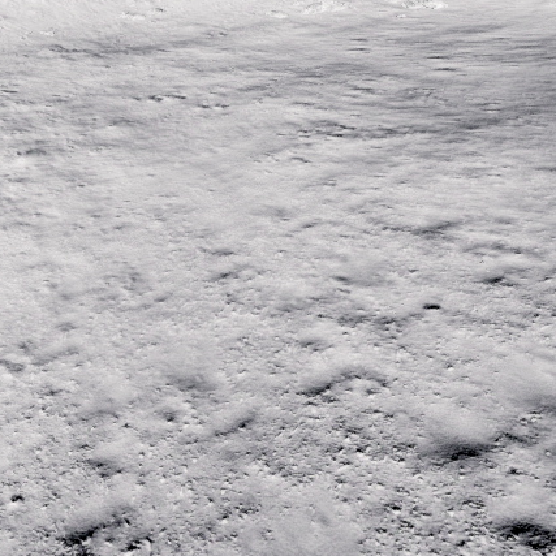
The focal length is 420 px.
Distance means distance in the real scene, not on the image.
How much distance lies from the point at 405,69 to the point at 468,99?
20.5ft

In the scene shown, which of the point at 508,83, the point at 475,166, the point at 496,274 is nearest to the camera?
the point at 496,274

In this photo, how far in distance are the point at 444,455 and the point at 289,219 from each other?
7.31 metres

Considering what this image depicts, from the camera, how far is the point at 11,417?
297 inches

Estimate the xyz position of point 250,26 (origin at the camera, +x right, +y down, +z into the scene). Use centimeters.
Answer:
(-229, -1982, 3407)

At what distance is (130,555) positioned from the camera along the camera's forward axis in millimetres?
5334

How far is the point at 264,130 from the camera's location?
16.8 metres

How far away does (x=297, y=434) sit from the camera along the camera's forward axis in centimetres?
645

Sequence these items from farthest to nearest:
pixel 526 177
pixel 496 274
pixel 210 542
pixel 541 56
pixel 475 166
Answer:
1. pixel 541 56
2. pixel 475 166
3. pixel 526 177
4. pixel 496 274
5. pixel 210 542

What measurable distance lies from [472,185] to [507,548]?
352 inches

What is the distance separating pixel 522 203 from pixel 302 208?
532 centimetres

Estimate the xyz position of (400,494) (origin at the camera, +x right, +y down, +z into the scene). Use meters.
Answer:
(1.59, 2.85, 5.44)

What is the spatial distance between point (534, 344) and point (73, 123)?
20.0 m

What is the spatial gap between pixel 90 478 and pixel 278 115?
15492 mm

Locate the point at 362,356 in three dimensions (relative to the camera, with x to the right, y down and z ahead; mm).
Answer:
(1491, 1415, 7494)

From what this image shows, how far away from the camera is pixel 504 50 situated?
79.2 feet

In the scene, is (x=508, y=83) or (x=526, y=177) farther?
(x=508, y=83)

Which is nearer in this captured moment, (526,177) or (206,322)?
(206,322)

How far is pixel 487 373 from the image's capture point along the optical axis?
6.72 m

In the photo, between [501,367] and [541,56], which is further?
[541,56]

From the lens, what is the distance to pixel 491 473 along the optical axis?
547 cm

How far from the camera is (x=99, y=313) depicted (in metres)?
9.63

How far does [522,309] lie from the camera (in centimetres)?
768
